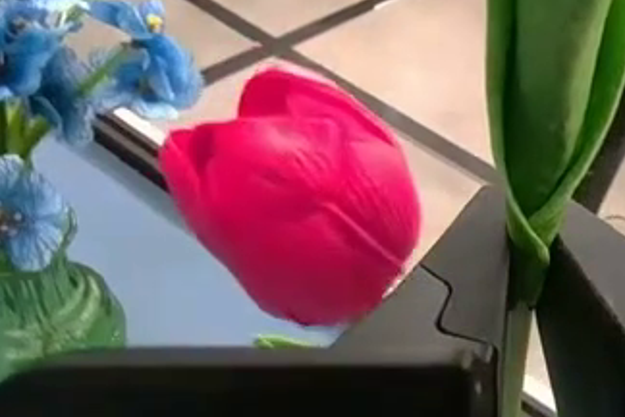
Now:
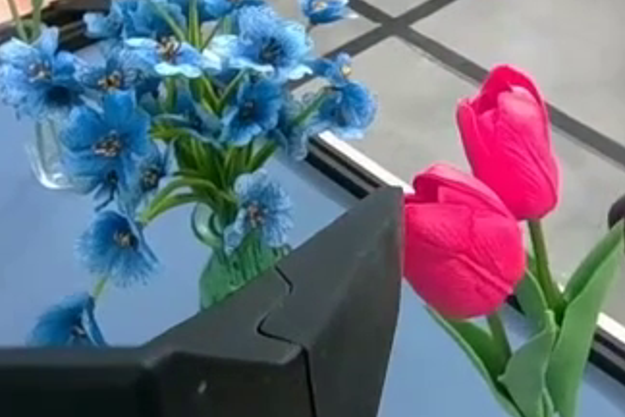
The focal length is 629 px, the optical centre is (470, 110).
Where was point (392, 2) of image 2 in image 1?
[274, 22]
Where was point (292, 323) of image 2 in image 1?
on the gripper
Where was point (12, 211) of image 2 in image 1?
out of view
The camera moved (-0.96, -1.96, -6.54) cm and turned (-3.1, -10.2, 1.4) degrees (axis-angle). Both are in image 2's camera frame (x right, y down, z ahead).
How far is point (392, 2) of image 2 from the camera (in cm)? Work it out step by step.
Same point in image 1: (274, 22)
Lens distortion: small
With the camera's turn undone = (274, 22) rotated by (3.1, 10.2, -1.4) degrees = (388, -6)
Disparity in y = -6 - 2 = -8 px, too small to triangulate
Depth ≈ 240.0 cm
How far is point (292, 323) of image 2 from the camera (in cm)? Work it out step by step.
Same point in image 1: it moves with the camera, so can't triangulate
Depth ≈ 6.1 cm
